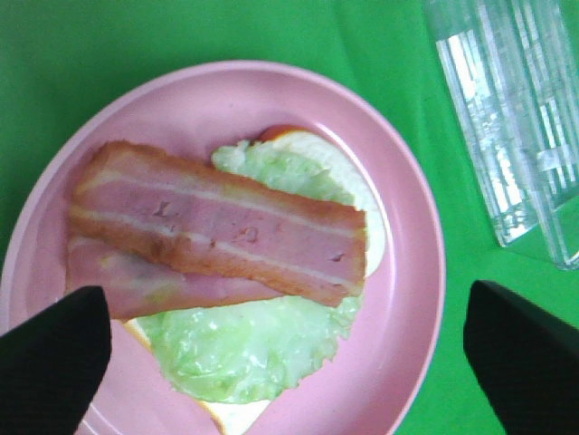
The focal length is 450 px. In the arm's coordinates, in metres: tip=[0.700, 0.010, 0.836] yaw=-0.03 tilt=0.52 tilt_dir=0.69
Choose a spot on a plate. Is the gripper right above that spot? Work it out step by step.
Plate: pixel (407, 271)
Spot straight below the gripper: (211, 264)
Gap right in the picture ~ 0.115 m
Gap up in the picture ~ -0.012 m
Picture right, in the arm's axes = (cos(yaw), sin(yaw)) = (cos(-0.03), sin(-0.03)) = (1.000, -0.030)
Picture up, in the arm's axes = (-sin(yaw), cos(yaw)) = (0.030, 1.000)
Move = gap right * picture right + gap up * picture up = 0.115 * (1.000, -0.030) + (-0.012) * (0.030, 1.000) = (0.115, -0.015) m
New position = tip + move = (0.700, 0.010) + (0.115, -0.015) = (0.815, -0.005) m
Distance to move = sqrt(0.115**2 + (-0.015)**2) = 0.116 m
Lined up (within 0.02 m)? 0.116 >= 0.02, so no
